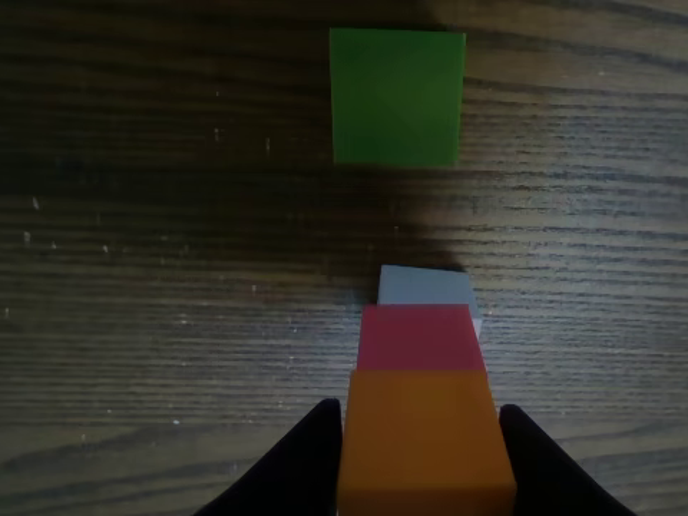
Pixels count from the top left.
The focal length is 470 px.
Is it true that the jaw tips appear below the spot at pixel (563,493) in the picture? No.
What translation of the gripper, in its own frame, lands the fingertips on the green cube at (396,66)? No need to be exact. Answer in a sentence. Reaching the green cube at (396,66) means the fingers travel 0 centimeters left, 7 centimeters up and 2 centimeters forward.
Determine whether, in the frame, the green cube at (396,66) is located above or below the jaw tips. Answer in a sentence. The green cube at (396,66) appears above the jaw tips in the frame.
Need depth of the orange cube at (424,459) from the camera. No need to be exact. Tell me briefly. The depth of the orange cube at (424,459) is 7 centimeters.
